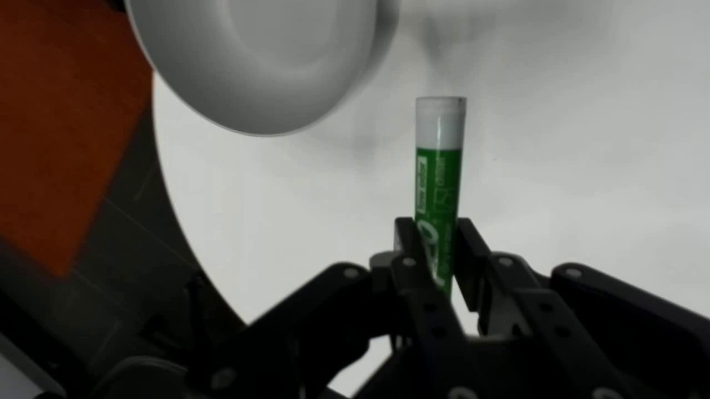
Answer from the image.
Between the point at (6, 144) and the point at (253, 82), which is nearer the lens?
point at (253, 82)
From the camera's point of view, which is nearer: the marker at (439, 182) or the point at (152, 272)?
marker at (439, 182)
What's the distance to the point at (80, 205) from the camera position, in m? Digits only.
1.467
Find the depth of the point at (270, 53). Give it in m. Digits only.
0.345
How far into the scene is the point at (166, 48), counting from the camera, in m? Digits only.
0.314
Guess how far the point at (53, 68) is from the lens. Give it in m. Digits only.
1.256
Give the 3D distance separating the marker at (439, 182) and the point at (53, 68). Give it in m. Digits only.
1.523
